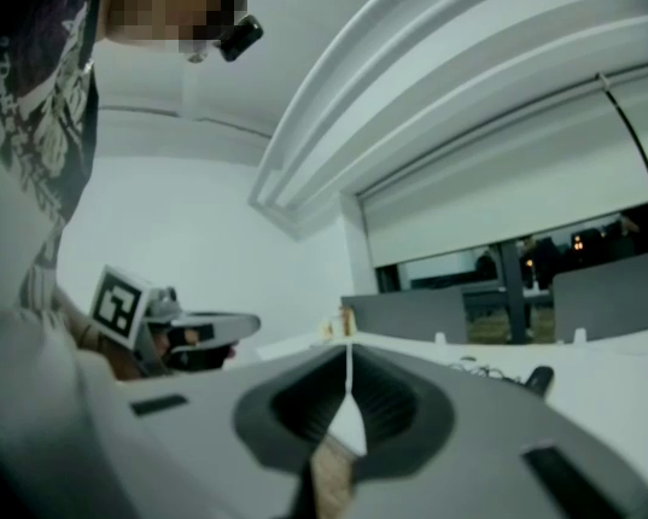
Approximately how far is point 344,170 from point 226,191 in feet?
3.94

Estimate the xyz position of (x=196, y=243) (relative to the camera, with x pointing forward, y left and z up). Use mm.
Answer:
(1466, 1131, 139)

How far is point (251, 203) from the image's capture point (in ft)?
5.89

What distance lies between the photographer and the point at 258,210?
1.83 metres

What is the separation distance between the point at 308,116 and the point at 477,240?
76.83 inches

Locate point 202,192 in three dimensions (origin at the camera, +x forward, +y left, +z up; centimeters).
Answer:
(155.2, 117.7, 62.8)

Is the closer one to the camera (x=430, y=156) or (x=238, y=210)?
(x=430, y=156)

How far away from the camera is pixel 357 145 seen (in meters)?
1.08

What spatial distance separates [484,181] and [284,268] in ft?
5.73

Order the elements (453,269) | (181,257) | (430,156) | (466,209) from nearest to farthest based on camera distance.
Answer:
(466,209) → (430,156) → (453,269) → (181,257)

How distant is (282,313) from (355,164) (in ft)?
4.76

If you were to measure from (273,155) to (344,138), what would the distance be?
0.49 metres

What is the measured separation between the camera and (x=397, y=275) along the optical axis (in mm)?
1401

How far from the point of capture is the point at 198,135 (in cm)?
160.3

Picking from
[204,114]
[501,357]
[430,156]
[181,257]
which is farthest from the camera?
[204,114]

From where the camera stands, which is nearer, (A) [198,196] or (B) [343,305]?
(B) [343,305]

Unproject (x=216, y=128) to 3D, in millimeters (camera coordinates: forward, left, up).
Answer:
(1756, 1314, 1524)

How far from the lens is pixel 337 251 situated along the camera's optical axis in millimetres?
1393

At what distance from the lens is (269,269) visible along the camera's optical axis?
1765 millimetres

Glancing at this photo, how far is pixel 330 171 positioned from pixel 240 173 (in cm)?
105.9

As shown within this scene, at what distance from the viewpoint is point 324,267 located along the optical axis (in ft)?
5.14

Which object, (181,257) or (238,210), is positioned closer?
(181,257)

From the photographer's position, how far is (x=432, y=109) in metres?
0.65
